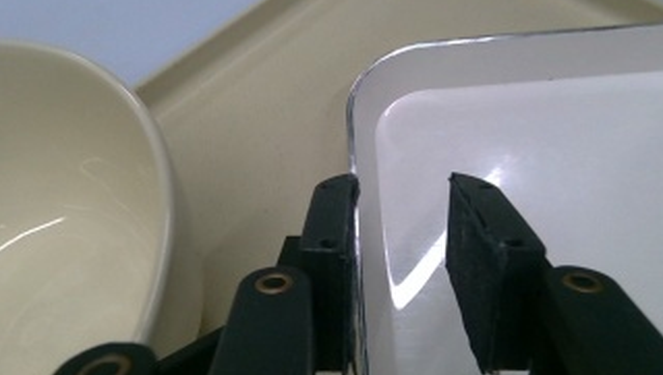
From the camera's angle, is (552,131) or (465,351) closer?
(465,351)

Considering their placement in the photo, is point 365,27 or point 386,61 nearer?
point 386,61

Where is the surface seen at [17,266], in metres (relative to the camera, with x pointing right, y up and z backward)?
(-0.105, -0.026, -0.156)

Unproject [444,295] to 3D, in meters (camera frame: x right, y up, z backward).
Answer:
(0.035, -0.033, -0.136)

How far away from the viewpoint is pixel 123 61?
204 mm

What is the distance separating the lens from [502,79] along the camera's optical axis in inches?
6.76

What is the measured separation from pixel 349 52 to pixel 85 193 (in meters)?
0.113

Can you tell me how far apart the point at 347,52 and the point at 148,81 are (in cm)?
8.1

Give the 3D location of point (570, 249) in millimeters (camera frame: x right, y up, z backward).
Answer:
(76, -20, -138)

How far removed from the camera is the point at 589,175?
0.151 meters

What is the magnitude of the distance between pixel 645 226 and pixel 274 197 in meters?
0.124

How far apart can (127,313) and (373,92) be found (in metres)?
0.113

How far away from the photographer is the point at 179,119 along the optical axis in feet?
0.595

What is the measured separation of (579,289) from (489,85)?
0.405ft

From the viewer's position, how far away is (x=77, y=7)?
225 mm

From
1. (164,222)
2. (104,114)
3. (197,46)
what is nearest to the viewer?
(164,222)

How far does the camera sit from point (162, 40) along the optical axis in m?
0.208

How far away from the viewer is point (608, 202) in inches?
5.71

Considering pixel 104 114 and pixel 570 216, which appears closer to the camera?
pixel 104 114

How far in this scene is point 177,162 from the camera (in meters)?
0.171

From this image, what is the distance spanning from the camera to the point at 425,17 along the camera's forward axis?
0.644 feet

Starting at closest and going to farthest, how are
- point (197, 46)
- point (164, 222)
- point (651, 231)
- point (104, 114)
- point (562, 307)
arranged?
point (562, 307) < point (164, 222) < point (104, 114) < point (651, 231) < point (197, 46)

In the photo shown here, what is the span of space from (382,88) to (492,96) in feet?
0.141
